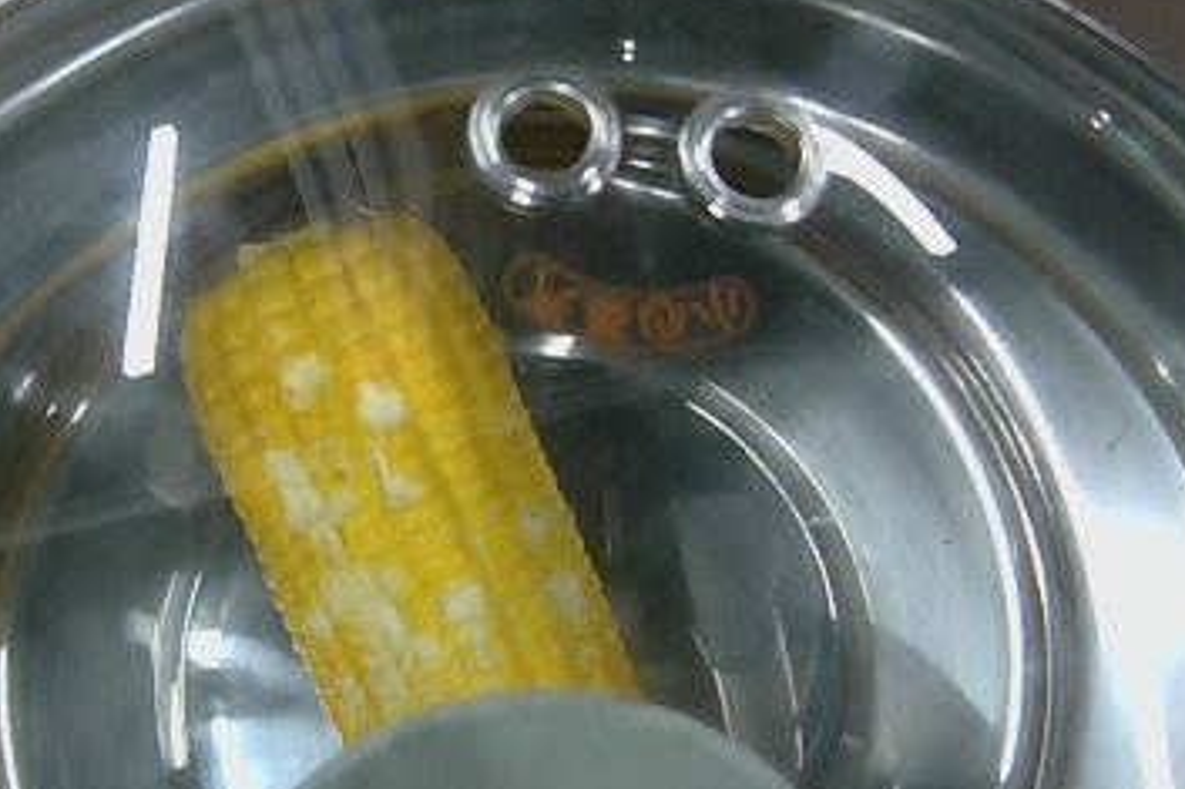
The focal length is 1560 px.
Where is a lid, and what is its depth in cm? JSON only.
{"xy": [1008, 478], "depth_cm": 24.9}
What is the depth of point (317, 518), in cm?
23.6
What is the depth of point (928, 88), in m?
0.195
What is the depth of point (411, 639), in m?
0.236
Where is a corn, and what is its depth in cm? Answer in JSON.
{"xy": [381, 468], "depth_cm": 23.2}
